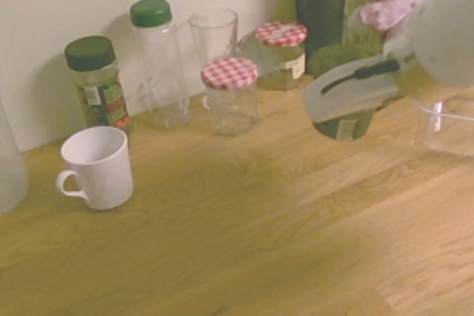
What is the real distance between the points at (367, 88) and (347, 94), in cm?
2.0
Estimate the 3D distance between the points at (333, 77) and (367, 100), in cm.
5.3
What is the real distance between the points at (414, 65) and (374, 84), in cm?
4.3
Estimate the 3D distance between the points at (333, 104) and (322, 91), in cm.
1.8
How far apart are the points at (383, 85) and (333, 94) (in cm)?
4.8
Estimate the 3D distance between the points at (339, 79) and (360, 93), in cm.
2.8
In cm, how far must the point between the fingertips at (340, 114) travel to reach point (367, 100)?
14.7
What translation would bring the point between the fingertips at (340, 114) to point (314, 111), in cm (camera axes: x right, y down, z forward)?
-4.2, 0.8, -14.8
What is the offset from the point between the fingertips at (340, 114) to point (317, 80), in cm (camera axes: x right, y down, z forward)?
-4.0, -2.0, -16.4
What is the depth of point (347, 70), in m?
0.552
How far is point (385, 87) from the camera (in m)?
0.561
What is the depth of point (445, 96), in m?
0.551
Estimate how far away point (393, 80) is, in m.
0.565
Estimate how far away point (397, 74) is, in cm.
55.2
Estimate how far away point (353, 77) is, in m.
0.535
